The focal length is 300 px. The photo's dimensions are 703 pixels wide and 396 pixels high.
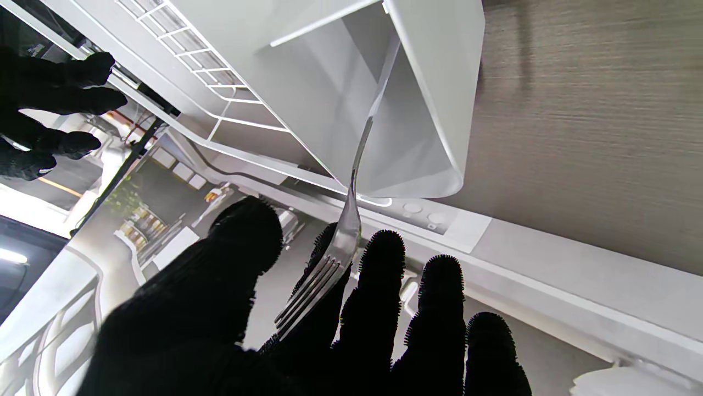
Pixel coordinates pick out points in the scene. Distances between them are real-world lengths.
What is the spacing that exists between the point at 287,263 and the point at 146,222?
62.3 cm

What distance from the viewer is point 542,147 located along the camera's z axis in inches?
8.61

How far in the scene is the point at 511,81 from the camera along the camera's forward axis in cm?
18.6

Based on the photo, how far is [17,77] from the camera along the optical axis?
24.0 centimetres

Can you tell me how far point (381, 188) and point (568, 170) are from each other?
17.5cm

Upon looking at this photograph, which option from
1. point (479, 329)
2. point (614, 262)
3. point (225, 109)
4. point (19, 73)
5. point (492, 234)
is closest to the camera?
point (479, 329)

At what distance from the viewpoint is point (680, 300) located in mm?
240

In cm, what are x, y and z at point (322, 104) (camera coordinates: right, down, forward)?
(-0.9, -4.1, 11.8)

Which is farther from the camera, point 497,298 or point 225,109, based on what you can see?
point 225,109

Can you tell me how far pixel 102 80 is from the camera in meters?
0.265

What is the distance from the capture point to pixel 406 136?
133mm

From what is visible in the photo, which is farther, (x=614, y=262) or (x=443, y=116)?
(x=614, y=262)

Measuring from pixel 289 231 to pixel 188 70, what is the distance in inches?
11.59

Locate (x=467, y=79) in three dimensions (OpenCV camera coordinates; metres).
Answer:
(0.047, -0.050, 0.115)

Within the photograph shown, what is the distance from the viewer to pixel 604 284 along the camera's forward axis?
27.0 cm

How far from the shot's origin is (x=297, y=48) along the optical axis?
4.10 inches

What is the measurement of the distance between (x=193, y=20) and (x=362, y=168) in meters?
0.084

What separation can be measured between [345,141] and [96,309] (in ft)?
2.504

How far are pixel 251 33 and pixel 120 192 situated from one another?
1.023 metres

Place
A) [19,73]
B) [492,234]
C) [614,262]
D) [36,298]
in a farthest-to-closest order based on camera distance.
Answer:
[36,298], [492,234], [614,262], [19,73]

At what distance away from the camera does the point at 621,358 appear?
23.3cm

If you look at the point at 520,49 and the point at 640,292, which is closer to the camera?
the point at 520,49

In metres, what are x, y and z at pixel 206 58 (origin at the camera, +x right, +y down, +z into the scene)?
(-0.183, -0.200, 0.397)
